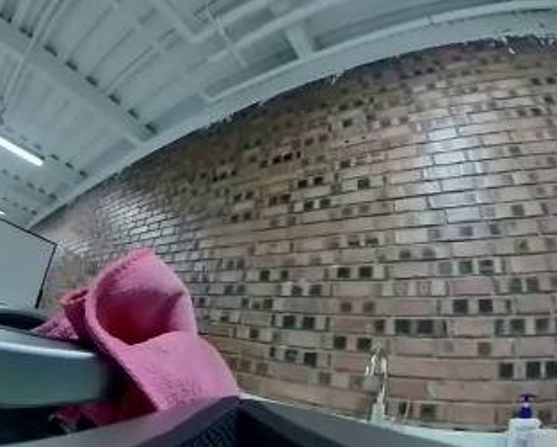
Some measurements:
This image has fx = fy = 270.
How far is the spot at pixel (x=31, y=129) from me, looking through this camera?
2239 mm.
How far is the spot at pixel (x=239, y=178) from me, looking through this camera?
1421 mm.
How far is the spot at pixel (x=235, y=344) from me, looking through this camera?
972 mm.
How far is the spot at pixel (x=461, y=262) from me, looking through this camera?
782 mm.
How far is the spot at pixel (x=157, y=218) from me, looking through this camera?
1611 mm.
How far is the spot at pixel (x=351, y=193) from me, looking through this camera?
1080 mm.
